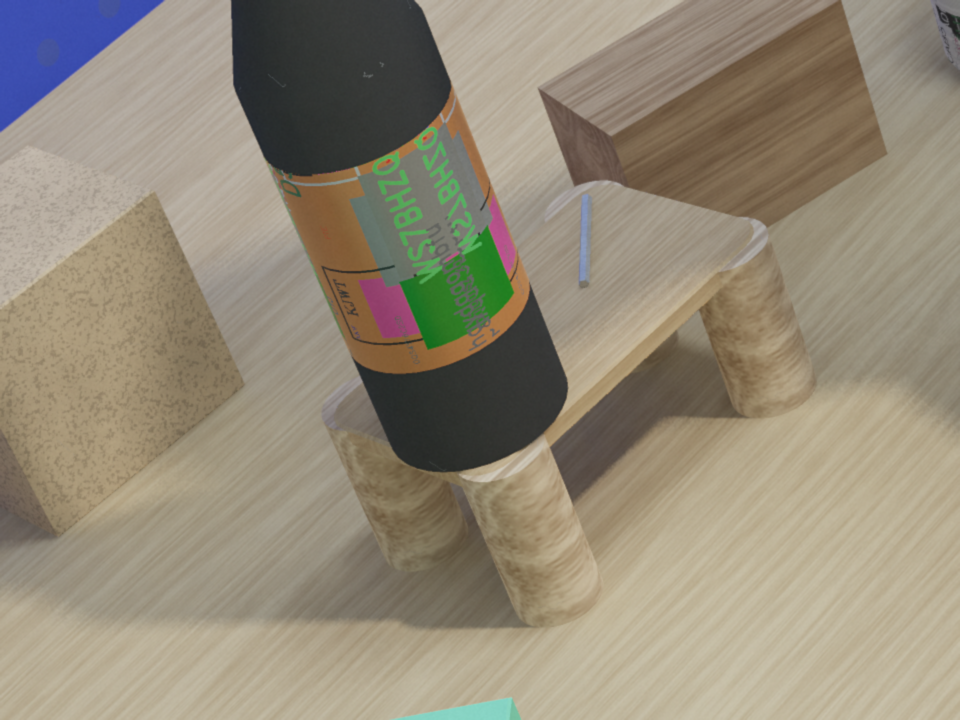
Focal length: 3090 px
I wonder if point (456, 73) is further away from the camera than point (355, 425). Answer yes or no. yes
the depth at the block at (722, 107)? 109.4 cm
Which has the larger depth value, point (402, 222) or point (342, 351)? point (342, 351)
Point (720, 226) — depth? 102.0 cm
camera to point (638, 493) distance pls 102.5 cm
